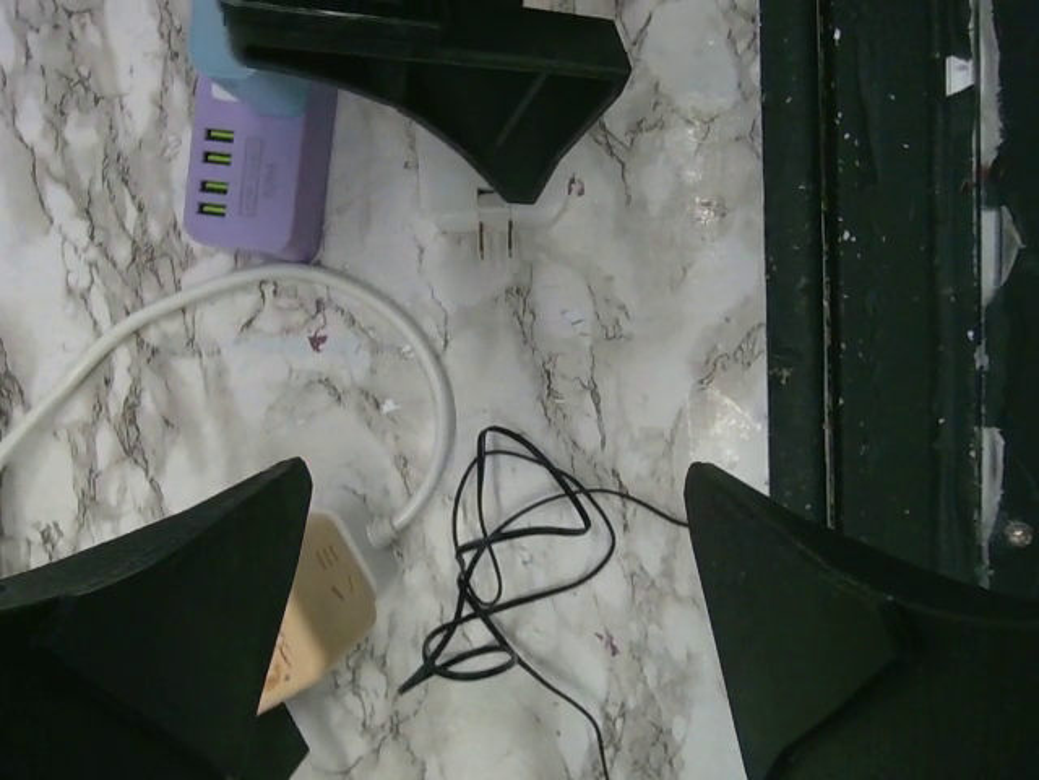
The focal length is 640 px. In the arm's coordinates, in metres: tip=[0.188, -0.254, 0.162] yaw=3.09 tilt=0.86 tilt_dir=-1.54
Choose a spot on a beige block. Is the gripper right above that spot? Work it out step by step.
Beige block: pixel (325, 602)
Going straight down, the gripper lands at: (541, 432)
Gap right in the image ≈ -0.074 m
Gap up in the image ≈ -0.057 m
Image right, in the arm's axes = (cos(yaw), sin(yaw)) = (cos(3.09), sin(3.09)) = (-0.999, 0.052)
Image up, in the arm's axes = (-sin(yaw), cos(yaw)) = (-0.052, -0.999)
Move = gap right × image right + gap up × image up = -0.074 × (-0.999, 0.052) + (-0.057) × (-0.052, -0.999) = (0.077, 0.053) m
Target = tip + move = (0.188, -0.254) + (0.077, 0.053) = (0.265, -0.201) m
Length of the move = √(0.077² + 0.053²) = 0.093 m
Lined up (within 0.02 m)? 0.093 ≥ 0.02, so no
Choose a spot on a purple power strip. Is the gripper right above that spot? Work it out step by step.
Purple power strip: pixel (252, 187)
Going straight down, the gripper lands at: (541, 432)
Gap right in the image ≈ -0.120 m
Gap up in the image ≈ 0.107 m
Image right, in the arm's axes = (cos(yaw), sin(yaw)) = (cos(3.09), sin(3.09)) = (-0.999, 0.052)
Image up, in the arm's axes = (-sin(yaw), cos(yaw)) = (-0.052, -0.999)
Move = gap right × image right + gap up × image up = -0.120 × (-0.999, 0.052) + 0.107 × (-0.052, -0.999) = (0.114, -0.113) m
Target = tip + move = (0.188, -0.254) + (0.114, -0.113) = (0.302, -0.367) m
Length of the move = √(0.114² + (-0.113)²) = 0.161 m
Lined up (within 0.02 m)? 0.161 ≥ 0.02, so no
